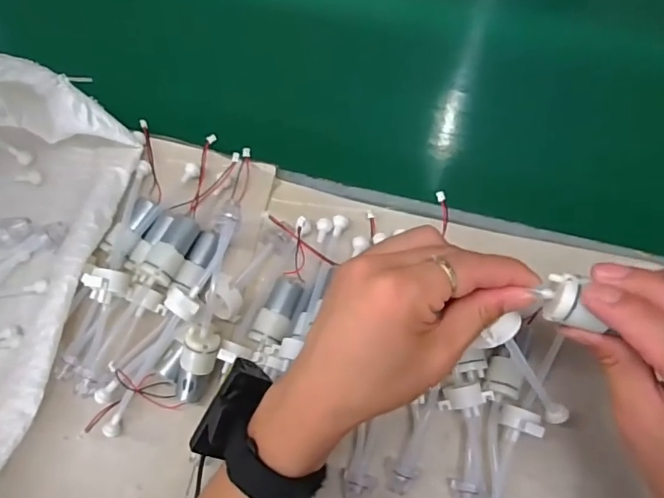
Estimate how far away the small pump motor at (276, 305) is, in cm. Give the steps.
Opposite edges: (292, 275), (263, 341)
True size ≈ 5.9 cm
Apparent size = √((292 - 263)² + (341 - 275)²) = 72 px
Focal length ≈ 500 px
Depth = focal length · true size / apparent size = 500 · 5.9 / 72 = 41.0 cm
